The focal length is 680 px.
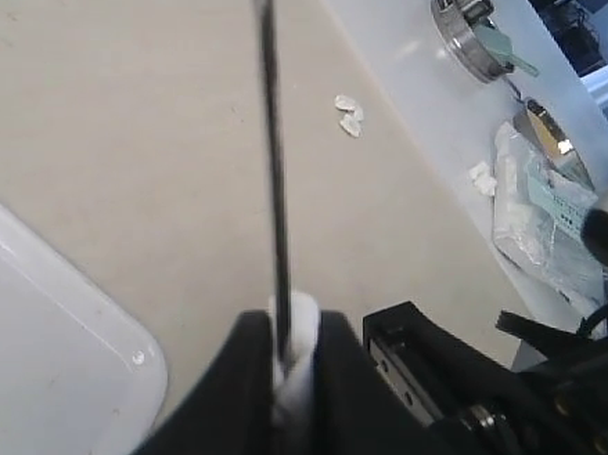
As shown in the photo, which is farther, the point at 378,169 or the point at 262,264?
the point at 378,169

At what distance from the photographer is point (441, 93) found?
109.7cm

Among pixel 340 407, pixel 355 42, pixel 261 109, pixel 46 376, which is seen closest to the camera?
pixel 340 407

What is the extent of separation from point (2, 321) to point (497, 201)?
0.763 metres

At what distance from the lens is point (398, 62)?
3.376ft

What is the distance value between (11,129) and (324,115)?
39.7 cm

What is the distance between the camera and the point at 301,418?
0.098 metres

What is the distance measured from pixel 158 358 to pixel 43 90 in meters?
0.207

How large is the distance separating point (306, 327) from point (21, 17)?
1.547 feet

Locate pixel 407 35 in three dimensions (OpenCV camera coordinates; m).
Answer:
(0.175, -0.323, 1.129)

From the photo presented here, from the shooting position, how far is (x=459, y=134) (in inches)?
41.81

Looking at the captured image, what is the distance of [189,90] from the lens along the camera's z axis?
1.973 ft

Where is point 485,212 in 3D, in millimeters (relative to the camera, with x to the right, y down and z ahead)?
(255, -22, 967)

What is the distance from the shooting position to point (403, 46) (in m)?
1.082

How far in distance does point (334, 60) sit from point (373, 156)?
0.151 metres

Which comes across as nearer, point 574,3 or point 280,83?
point 280,83

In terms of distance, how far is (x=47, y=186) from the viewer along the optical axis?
43.7 centimetres

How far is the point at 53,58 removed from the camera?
0.496 m

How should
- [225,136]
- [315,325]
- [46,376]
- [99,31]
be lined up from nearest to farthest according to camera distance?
[315,325]
[46,376]
[99,31]
[225,136]

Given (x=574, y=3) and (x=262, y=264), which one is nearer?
(x=262, y=264)

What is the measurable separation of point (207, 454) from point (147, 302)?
389 millimetres

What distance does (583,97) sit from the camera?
2034 mm

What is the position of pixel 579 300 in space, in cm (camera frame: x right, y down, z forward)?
(37.6, 9.9, 95.8)
